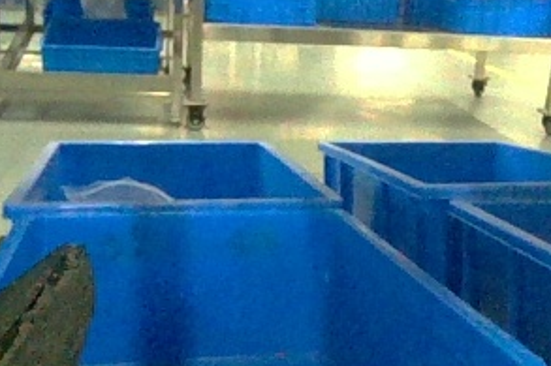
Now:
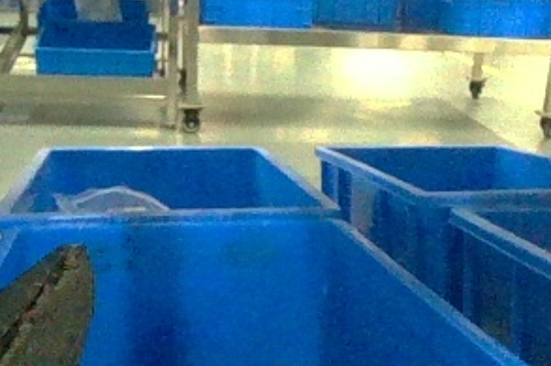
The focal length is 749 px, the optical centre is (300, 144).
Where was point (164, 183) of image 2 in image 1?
[170, 175]
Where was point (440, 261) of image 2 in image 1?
[440, 250]
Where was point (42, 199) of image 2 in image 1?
[52, 191]
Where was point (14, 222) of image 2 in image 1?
[26, 210]
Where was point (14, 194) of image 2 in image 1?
[24, 185]
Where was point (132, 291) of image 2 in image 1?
[140, 278]
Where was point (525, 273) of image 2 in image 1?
[521, 261]
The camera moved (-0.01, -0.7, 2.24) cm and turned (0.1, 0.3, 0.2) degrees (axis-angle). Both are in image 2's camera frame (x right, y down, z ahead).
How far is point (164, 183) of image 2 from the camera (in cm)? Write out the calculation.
Match in image 1: (170, 175)
Lens distortion: small
Corrected for the turn = (170, 175) rotated by (-0.1, -0.3, -0.2) degrees = (166, 177)
Disparity in y = 177 - 183 = -6 px, too small to triangulate
Depth by eye ≈ 113.5 cm
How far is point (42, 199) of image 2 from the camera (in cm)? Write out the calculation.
Match in image 1: (52, 191)
Lens distortion: small
Corrected for the turn = (52, 191) rotated by (-0.1, -0.3, -0.2) degrees = (48, 193)
Disparity in x = 48 - 42 = 6 px, too small to triangulate
Depth by eye ≈ 95.7 cm
